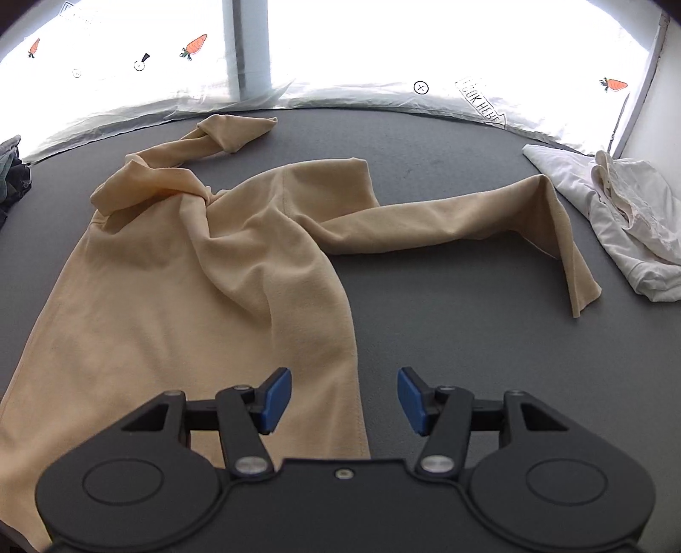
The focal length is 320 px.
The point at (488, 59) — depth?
43.0 centimetres
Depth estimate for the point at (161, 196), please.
28.1 centimetres
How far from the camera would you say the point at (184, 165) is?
38.5 centimetres
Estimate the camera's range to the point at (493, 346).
23.7 centimetres
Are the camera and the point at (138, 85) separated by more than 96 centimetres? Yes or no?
no
